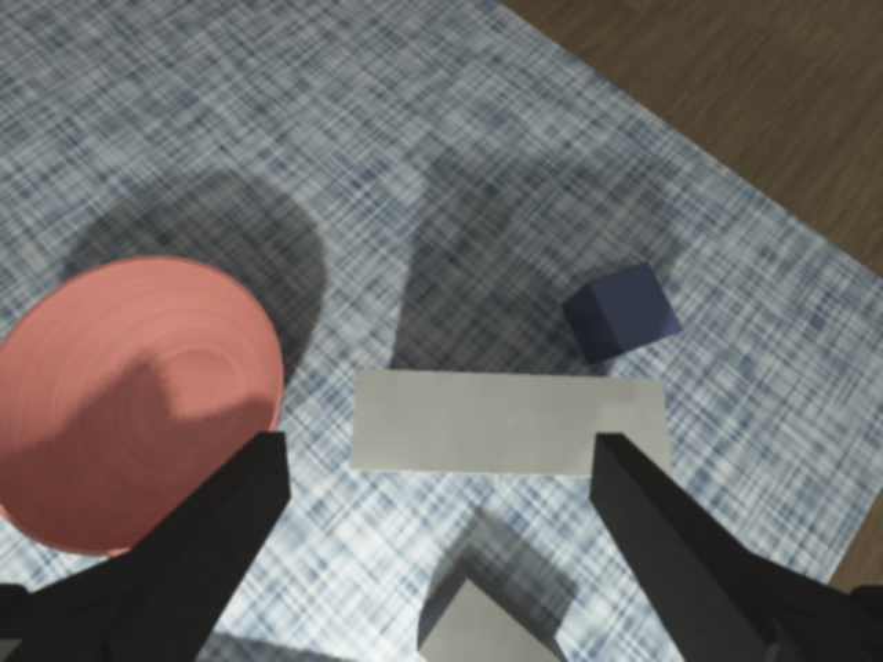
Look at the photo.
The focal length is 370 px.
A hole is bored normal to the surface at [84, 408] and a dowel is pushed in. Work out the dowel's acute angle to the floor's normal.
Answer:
Approximately 47 degrees.
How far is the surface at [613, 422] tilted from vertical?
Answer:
Approximately 90 degrees.
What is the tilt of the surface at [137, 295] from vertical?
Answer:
Approximately 31 degrees.
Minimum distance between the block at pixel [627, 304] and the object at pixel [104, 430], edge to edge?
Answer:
Approximately 22.0 cm.
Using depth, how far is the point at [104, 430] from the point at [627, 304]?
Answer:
Approximately 39.6 cm.
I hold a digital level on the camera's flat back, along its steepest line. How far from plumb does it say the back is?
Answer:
Approximately 76 degrees.
